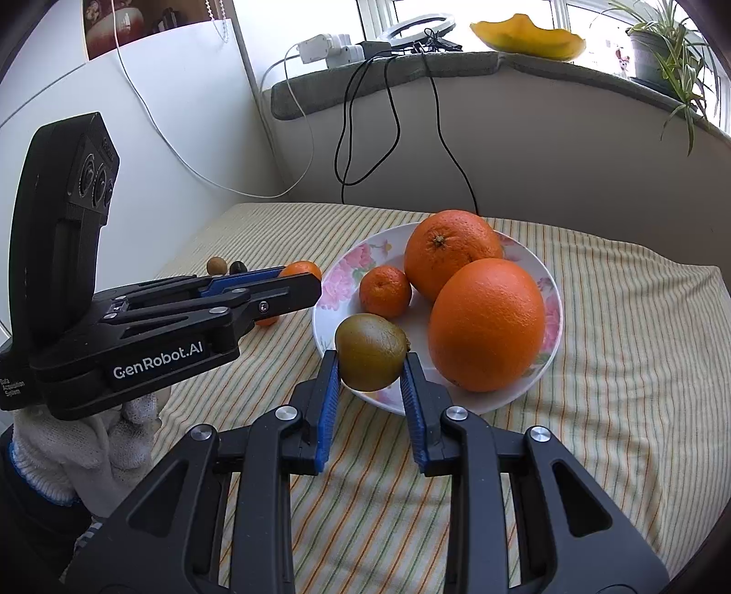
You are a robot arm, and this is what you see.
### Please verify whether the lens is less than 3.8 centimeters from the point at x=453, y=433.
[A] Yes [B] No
B

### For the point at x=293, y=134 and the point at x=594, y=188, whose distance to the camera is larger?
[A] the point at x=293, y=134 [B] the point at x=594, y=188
A

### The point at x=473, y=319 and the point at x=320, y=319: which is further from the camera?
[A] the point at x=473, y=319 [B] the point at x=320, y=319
B

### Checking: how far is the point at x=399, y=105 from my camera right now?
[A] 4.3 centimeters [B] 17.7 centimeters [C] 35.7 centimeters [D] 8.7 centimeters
C

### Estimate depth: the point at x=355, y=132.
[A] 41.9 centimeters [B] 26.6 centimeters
A

